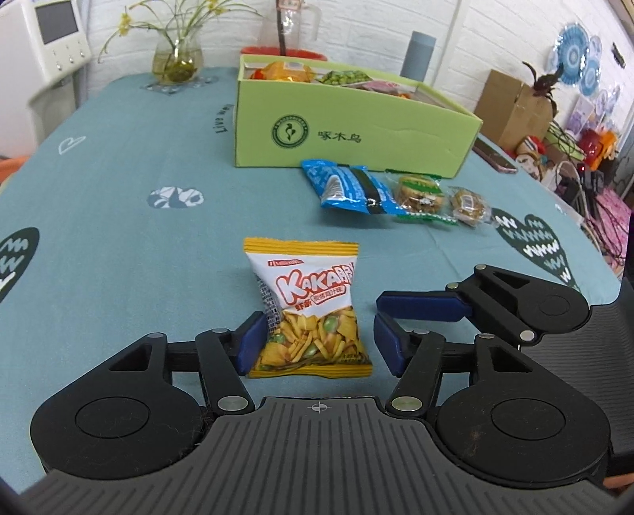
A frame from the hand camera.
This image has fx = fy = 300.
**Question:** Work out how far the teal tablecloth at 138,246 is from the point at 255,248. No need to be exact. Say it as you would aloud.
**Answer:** One hundred seven millimetres.

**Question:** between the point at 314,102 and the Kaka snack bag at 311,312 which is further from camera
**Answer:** The point at 314,102.

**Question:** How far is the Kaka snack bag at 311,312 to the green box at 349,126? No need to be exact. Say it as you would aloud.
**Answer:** Two hundred five millimetres.

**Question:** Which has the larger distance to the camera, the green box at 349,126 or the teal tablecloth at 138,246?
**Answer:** The green box.

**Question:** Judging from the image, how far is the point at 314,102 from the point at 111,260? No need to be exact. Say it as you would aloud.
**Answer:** Two hundred seventeen millimetres.

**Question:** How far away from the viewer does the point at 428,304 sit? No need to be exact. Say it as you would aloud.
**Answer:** One hundred sixty-two millimetres.

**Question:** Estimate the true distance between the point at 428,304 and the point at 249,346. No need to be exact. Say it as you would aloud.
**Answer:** One hundred four millimetres.

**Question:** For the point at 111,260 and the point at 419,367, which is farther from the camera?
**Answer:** The point at 111,260.

